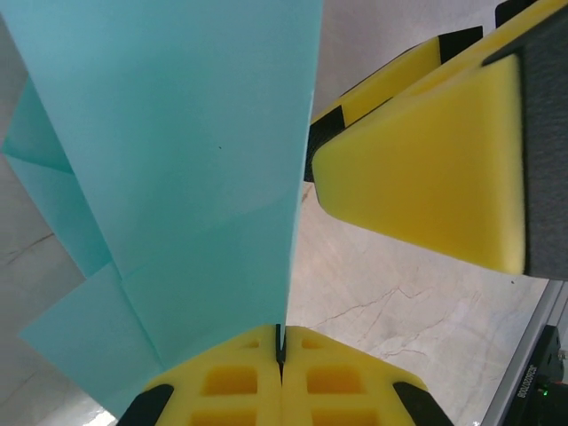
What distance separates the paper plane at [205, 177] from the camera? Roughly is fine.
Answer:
4 in.
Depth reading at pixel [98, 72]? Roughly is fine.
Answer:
4 in.
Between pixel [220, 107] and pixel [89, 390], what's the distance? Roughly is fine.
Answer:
3 in.
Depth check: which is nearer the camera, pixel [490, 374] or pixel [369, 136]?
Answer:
Pixel [369, 136].
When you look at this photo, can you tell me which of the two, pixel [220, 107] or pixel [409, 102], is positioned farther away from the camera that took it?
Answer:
Pixel [220, 107].
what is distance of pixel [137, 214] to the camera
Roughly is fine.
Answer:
4 in.
